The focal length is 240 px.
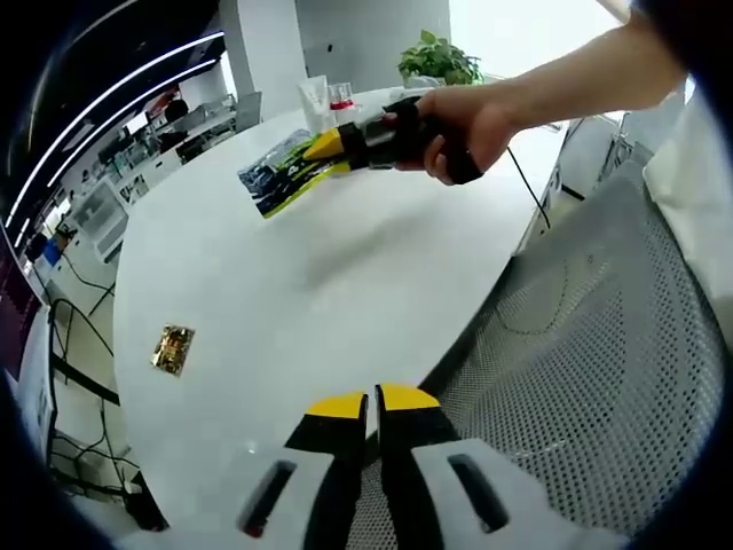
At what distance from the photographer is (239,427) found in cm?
16.1

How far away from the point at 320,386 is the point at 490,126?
0.916ft

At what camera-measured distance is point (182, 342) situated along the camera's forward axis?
219 mm

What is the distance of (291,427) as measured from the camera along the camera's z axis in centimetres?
16.3

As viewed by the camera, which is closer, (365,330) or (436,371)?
(436,371)

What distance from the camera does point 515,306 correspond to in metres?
0.212

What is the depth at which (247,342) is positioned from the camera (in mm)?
218

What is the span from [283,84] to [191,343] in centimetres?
329.2

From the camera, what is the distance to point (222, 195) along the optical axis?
43.6 cm

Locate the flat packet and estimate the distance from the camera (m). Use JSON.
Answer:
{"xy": [281, 172], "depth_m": 0.230}

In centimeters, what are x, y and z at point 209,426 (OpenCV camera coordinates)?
(-15.6, 14.7, 15.8)

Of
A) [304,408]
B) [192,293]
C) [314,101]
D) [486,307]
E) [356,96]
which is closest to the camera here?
[304,408]

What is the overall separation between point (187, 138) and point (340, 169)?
253.1cm

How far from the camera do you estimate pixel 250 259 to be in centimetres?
29.4

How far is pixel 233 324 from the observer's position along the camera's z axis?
23.2 cm

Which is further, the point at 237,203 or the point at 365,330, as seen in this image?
the point at 237,203

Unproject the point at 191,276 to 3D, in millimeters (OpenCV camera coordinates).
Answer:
(-266, 4, 288)

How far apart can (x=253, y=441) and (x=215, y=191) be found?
0.526 meters
